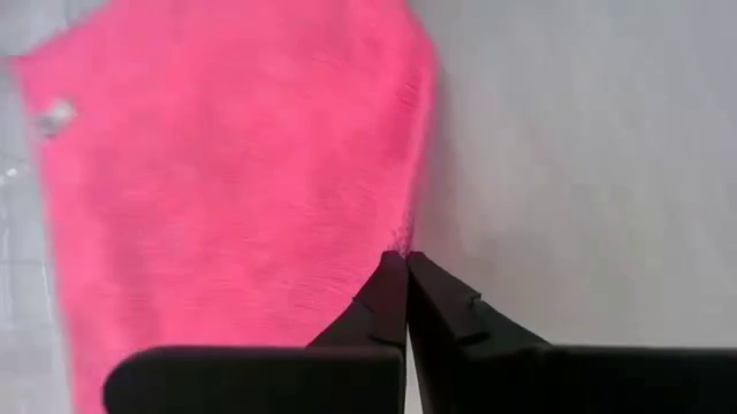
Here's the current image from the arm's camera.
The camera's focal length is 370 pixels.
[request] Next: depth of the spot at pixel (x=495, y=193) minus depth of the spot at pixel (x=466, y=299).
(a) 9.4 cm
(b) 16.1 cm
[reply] (a)
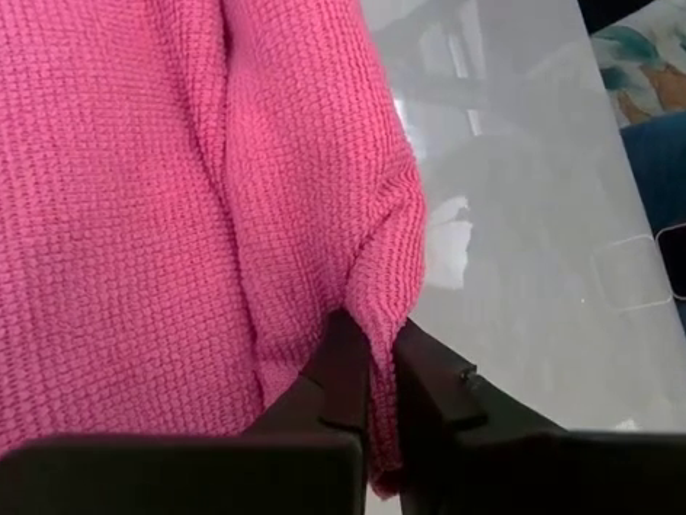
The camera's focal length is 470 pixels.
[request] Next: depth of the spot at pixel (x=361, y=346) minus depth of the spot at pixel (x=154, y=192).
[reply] -2.3 cm
